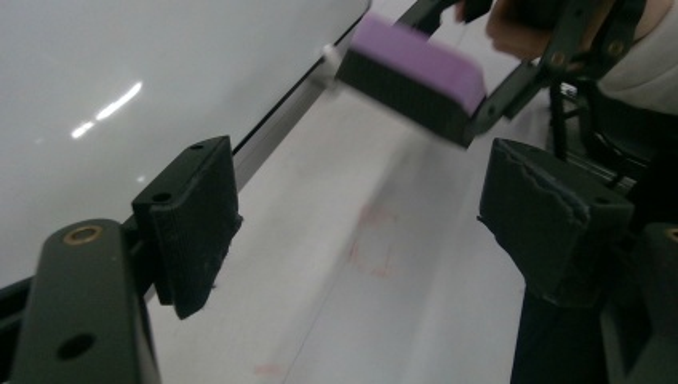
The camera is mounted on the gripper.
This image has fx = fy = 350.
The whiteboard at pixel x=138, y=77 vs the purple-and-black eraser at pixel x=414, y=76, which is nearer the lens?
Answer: the purple-and-black eraser
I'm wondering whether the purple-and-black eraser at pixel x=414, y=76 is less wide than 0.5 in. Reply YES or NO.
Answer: NO
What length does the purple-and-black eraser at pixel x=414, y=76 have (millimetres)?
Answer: approximately 60 mm
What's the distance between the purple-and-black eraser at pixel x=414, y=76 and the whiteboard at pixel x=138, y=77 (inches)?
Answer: approximately 5.1 in
